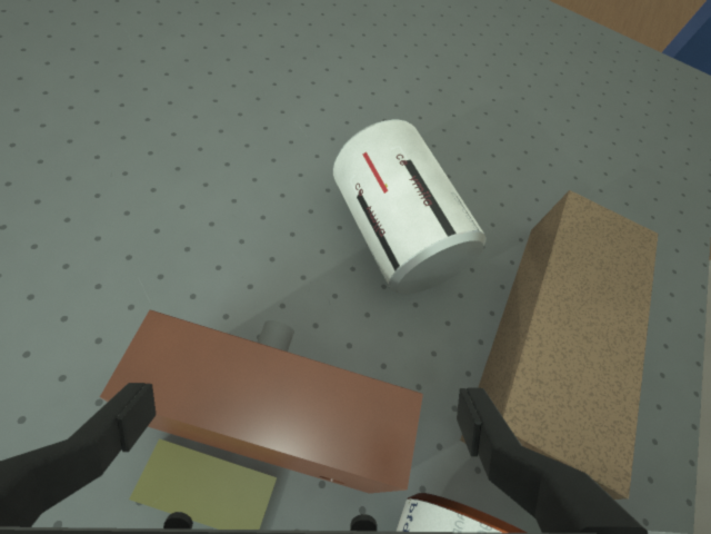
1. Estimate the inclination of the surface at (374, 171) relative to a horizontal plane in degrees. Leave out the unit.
41
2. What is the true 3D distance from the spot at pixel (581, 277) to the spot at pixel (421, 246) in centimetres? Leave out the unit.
11.5
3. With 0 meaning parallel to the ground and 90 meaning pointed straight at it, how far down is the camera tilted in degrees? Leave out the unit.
59
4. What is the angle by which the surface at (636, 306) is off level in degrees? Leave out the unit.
0
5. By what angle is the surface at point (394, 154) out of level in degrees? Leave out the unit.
13
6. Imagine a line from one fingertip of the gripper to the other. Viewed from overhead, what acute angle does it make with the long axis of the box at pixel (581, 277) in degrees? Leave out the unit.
63
